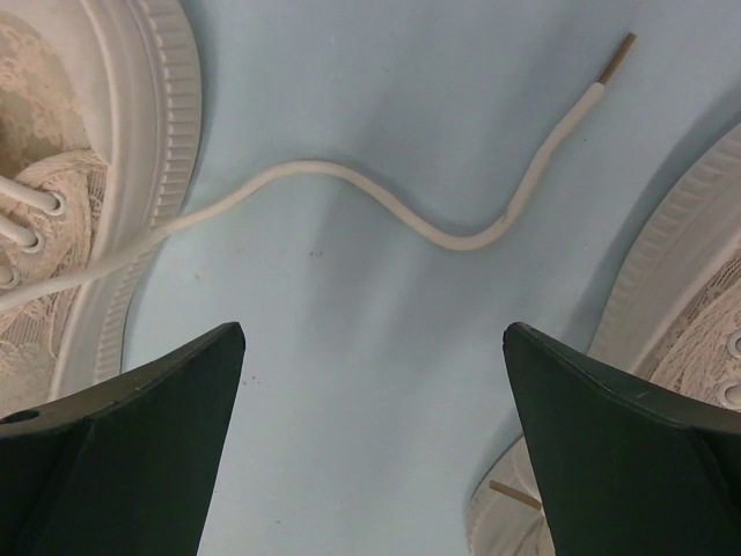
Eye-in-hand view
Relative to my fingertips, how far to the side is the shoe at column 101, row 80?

Left 0.088 m.

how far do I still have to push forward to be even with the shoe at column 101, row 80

Approx. 0.062 m.

